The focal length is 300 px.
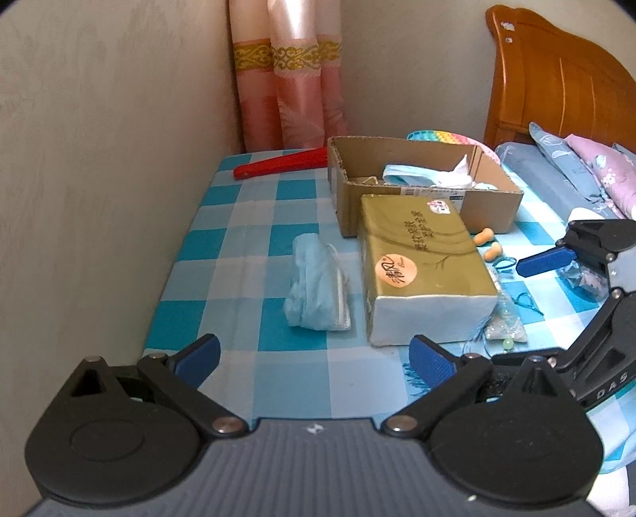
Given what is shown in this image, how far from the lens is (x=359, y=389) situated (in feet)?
0.664

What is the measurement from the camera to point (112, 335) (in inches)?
7.38

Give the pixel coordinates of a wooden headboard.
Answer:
[557,92]

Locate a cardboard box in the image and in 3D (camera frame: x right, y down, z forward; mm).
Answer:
(346,199), at (32, -69, 291)

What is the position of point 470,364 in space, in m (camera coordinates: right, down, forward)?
(0.055, 0.034, 0.091)

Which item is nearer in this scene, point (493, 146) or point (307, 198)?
point (307, 198)

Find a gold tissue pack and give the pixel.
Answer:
[421,263]

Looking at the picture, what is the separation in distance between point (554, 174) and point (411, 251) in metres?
0.984

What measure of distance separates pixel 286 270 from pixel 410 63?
108.3 cm

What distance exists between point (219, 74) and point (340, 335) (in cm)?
51.3

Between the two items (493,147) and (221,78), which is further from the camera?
(493,147)

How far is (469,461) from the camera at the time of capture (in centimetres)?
4.2

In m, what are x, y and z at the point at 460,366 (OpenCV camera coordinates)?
(0.053, 0.035, 0.094)

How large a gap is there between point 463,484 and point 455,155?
442mm

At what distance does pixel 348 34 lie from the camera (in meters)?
0.835

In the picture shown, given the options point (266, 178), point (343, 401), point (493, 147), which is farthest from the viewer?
point (493, 147)

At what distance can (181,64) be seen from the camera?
28.8 cm

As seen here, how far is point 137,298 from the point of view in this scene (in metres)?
0.232

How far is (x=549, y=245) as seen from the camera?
1.021ft

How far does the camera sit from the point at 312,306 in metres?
0.227

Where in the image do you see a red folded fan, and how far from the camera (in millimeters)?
(282, 167), 447 millimeters
